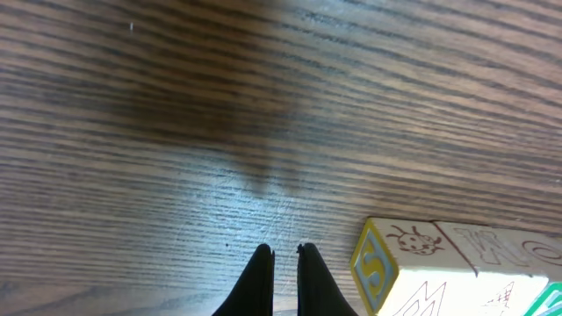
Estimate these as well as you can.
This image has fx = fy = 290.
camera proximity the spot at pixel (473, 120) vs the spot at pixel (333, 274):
the spot at pixel (473, 120)
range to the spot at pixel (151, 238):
4.5 inches
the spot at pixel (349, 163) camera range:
4.2 inches
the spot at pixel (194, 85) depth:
3.5 inches
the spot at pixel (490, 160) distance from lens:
4.5 inches
